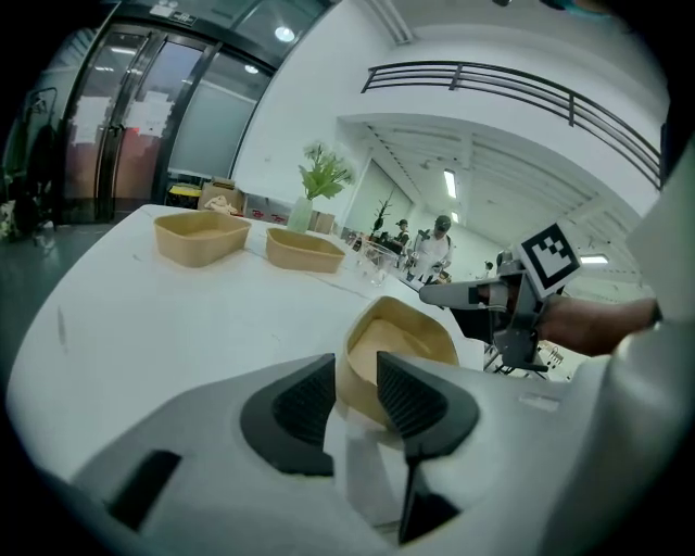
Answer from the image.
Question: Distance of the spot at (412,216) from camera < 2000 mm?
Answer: no

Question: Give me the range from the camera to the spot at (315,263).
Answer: 320 mm

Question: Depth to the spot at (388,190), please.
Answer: 4156 mm

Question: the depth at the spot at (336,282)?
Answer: 327 mm

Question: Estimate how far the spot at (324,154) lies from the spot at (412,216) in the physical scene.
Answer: 5151 mm

